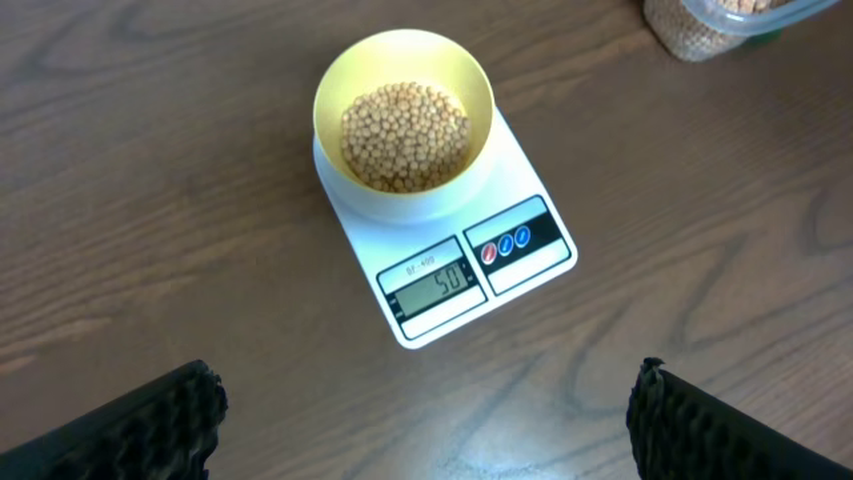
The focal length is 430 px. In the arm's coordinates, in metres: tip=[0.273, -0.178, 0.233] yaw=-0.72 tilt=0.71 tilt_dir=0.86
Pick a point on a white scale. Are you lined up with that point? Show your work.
White scale: pixel (451, 266)
Where the gripper would land if lowered straight down: (430, 365)
Error right in the picture ≈ 0.015 m
Error up in the picture ≈ 0.072 m
Picture right, in the arm's axes = (cos(yaw), sin(yaw)) = (cos(-0.72), sin(-0.72)) = (0.752, -0.659)
Picture up, in the arm's axes = (-sin(yaw), cos(yaw)) = (0.659, 0.752)
Move = error right * picture right + error up * picture up = 0.015 * (0.752, -0.659) + 0.072 * (0.659, 0.752) = (0.059, 0.044) m
Target = tip + move = (0.273, -0.178) + (0.059, 0.044) = (0.332, -0.134) m
Distance to move = sqrt(0.059^2 + 0.044^2) = 0.074 m
Lined up (within 0.02 m)? 0.074 >= 0.02, so no
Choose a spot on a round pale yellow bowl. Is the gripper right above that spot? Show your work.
Round pale yellow bowl: pixel (401, 55)
Where the gripper would land if lowered straight down: (430, 365)
Error right in the picture ≈ -0.022 m
Error up in the picture ≈ 0.213 m
Picture right, in the arm's axes = (cos(yaw), sin(yaw)) = (cos(-0.72), sin(-0.72)) = (0.752, -0.659)
Picture up, in the arm's axes = (-sin(yaw), cos(yaw)) = (0.659, 0.752)
Move = error right * picture right + error up * picture up = -0.022 * (0.752, -0.659) + 0.213 * (0.659, 0.752) = (0.124, 0.175) m
Target = tip + move = (0.273, -0.178) + (0.124, 0.175) = (0.397, -0.003) m
Distance to move = sqrt(0.124^2 + 0.175^2) = 0.214 m
Lined up (within 0.02 m)? 0.214 >= 0.02, so no
